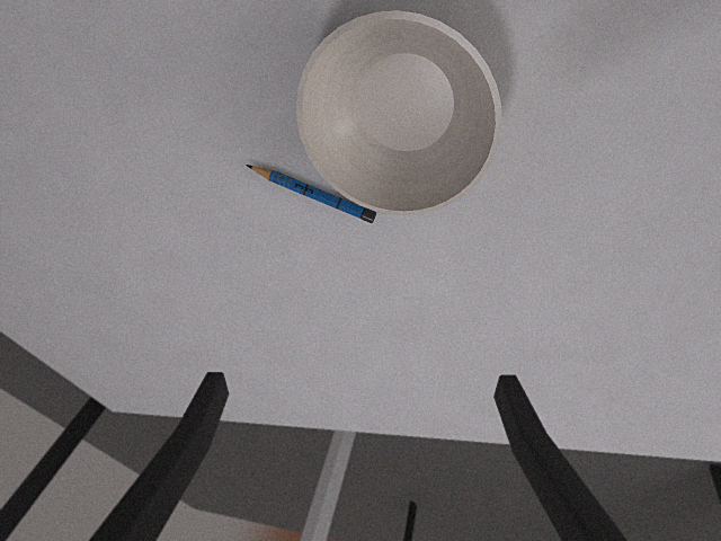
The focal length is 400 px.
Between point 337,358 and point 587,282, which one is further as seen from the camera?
point 337,358

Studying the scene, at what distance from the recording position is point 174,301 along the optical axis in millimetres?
441

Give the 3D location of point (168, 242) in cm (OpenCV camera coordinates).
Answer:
(-17.8, -2.6, 37.2)

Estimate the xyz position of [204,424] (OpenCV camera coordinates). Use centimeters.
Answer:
(-4.2, 4.1, 10.8)

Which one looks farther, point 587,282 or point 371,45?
point 587,282

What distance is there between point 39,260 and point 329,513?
4.796 ft

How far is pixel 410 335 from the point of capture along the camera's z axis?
37.3cm

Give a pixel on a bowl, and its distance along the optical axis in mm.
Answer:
(399, 113), 228 mm

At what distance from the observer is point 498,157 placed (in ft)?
0.769

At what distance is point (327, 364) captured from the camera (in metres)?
0.449

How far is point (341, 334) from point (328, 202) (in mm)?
164

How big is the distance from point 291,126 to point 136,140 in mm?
128

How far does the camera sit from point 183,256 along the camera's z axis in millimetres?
380

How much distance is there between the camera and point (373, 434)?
2239 millimetres

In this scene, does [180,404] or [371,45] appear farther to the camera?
[180,404]

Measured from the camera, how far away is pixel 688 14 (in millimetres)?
170

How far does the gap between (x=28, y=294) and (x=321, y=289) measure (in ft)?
1.419

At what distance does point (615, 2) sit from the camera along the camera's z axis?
0.570 feet

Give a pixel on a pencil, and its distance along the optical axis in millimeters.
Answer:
(316, 194), 278 millimeters
